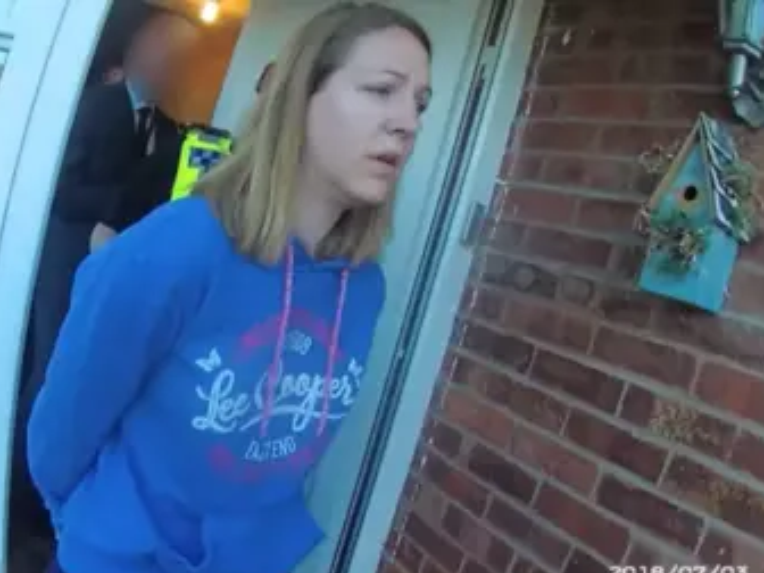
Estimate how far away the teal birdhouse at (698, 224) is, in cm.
137.1
